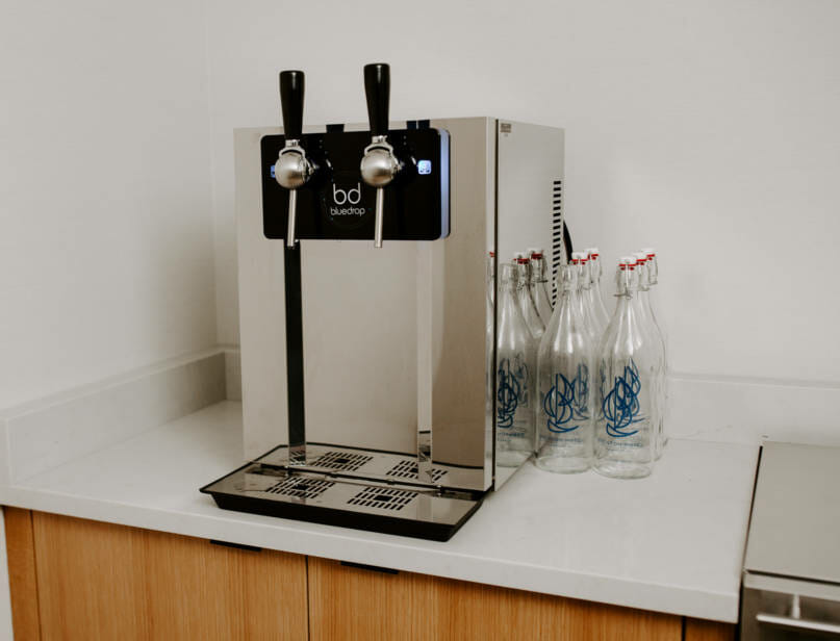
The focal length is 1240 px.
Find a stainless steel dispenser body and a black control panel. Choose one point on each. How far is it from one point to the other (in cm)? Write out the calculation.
Stainless steel dispenser body: pixel (396, 321), depth ≈ 167.1 cm
Black control panel: pixel (354, 197), depth ≈ 162.4 cm
Difference in the image plane ≈ 17.1 cm
Depth difference = 167.1 - 162.4 = 4.7 cm
Straight-line distance = √(difference in the image plane² + depth difference²) = √(17.1² + 4.7²) = 17.7 cm
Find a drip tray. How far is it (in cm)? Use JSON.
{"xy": [347, 495], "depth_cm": 163.3}
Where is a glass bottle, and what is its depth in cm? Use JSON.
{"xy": [625, 388], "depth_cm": 178.0}
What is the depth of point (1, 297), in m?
1.796
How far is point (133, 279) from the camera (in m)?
2.064
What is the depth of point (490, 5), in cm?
202.9
